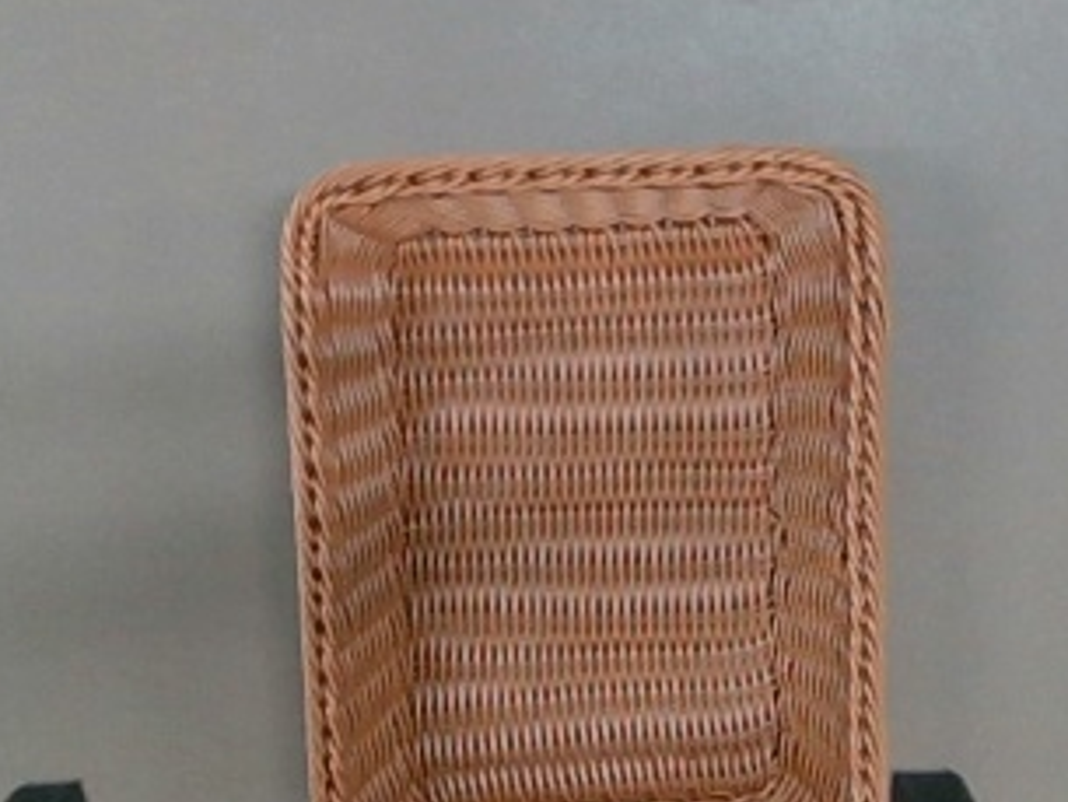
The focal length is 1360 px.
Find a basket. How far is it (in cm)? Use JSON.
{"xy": [586, 372], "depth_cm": 60.8}
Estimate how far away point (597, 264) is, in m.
0.602
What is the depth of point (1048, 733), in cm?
62.9
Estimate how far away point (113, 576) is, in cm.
62.8
